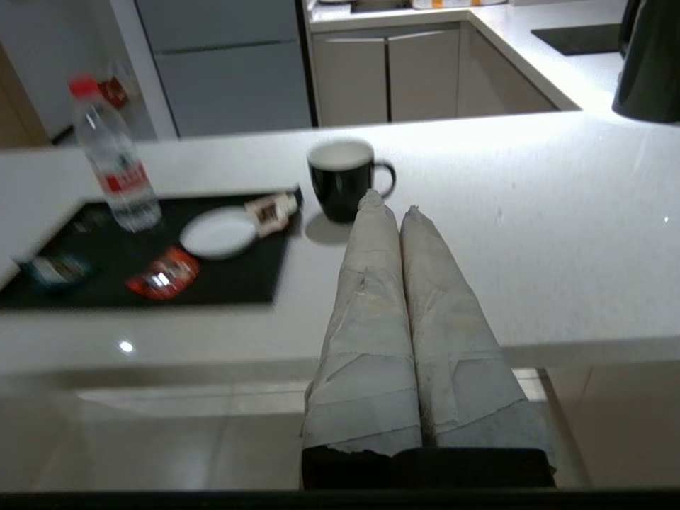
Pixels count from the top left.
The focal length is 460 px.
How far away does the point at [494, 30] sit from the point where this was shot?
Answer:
5.1 ft
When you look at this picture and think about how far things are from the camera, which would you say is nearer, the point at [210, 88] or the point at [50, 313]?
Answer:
The point at [50, 313]
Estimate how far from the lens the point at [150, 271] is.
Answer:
1.9 ft
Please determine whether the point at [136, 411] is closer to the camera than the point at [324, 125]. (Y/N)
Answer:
Y
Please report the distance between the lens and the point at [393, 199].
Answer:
2.2 ft
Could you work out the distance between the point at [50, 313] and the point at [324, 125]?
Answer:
5.9 ft
